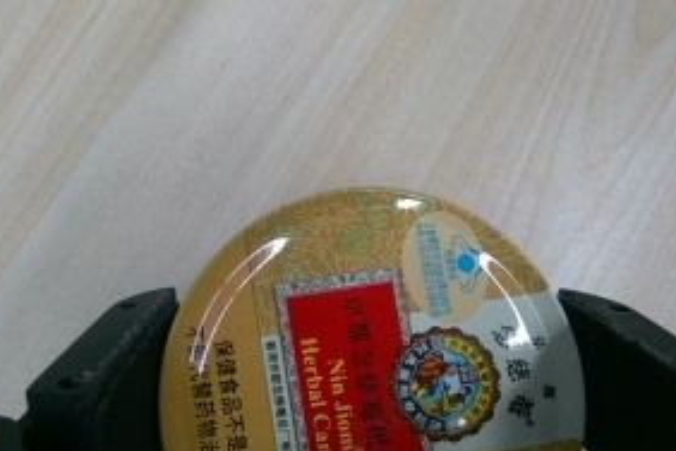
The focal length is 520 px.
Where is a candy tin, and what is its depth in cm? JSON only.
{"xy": [372, 385], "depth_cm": 7.6}
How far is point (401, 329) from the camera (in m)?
0.08
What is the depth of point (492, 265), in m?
0.08
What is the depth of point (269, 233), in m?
0.08
